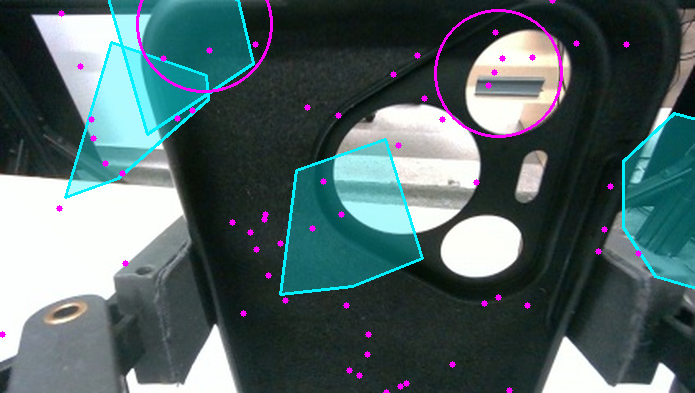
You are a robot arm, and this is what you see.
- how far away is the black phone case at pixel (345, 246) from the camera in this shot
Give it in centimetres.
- I'd say 6.9 cm.
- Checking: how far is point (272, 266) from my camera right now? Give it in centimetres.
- Point (272, 266) sits about 7.2 cm away.
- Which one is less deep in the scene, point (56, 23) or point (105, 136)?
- The closer one is point (56, 23).
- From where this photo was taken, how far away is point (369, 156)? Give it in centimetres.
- 164.2 cm, roughly.
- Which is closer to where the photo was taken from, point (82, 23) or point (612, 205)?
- Point (612, 205) sits closer.
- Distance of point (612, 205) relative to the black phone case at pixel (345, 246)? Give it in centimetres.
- Roughly 4.8 cm in a straight line.
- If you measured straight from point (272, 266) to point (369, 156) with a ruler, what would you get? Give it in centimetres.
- Around 158.7 cm, point to point.
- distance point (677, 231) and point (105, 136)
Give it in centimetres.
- Somewhere around 217.1 cm.
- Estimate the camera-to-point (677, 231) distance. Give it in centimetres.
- Roughly 104.6 cm.
